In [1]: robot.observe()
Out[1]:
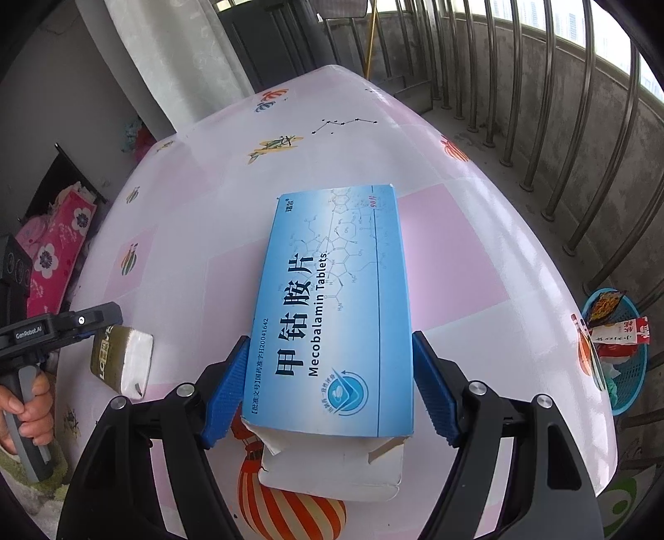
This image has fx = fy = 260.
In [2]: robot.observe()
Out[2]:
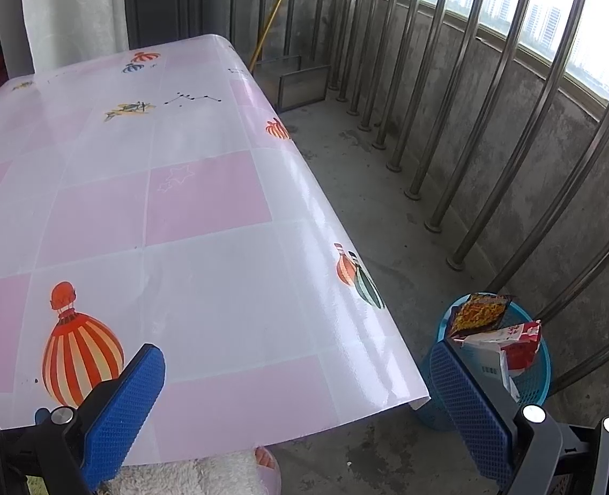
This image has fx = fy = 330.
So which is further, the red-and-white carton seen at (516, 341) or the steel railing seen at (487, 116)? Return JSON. {"result": "steel railing"}
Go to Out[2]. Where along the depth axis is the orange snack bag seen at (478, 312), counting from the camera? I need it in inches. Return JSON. {"result_in": 21.5}
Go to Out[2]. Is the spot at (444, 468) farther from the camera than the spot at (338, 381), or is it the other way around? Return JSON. {"result": "spot at (444, 468)"}
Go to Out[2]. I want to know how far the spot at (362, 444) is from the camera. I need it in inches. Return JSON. {"result_in": 21.5}
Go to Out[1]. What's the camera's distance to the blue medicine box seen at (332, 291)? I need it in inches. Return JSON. {"result_in": 4.2}
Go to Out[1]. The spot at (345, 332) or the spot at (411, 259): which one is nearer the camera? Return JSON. {"result": "spot at (345, 332)"}
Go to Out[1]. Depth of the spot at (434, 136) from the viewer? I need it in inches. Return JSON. {"result_in": 8.2}
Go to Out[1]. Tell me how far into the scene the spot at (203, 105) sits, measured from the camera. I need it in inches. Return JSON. {"result_in": 28.0}
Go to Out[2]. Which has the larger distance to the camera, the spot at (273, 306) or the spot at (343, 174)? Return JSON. {"result": "spot at (343, 174)"}
